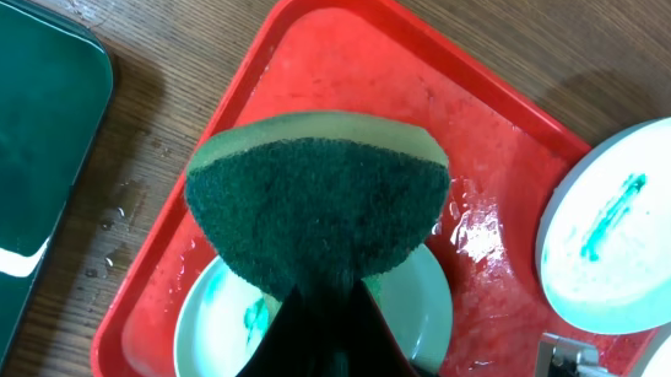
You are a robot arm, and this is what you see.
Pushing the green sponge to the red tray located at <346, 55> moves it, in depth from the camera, farther
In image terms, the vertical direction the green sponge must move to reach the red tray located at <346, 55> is up.
